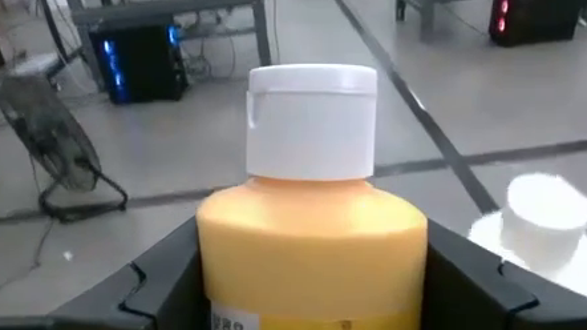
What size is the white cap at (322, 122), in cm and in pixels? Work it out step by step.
Real size ≈ 2.5 cm
Opposite edges: (247, 122), (375, 122)
Size in pixels = 375 − 247 = 128 px
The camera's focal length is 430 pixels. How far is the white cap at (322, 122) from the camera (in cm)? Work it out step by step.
Depth = focal length × real size ÷ size in pixels = 430 × 2.5 ÷ 128 = 8.4 cm
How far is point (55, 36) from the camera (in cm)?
313.8
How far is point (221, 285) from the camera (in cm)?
7.7
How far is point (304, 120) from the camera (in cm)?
8.0
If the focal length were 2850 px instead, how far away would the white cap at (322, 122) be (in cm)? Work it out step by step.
Depth = focal length × real size ÷ size in pixels = 2850 × 2.5 ÷ 128 = 55.7 cm
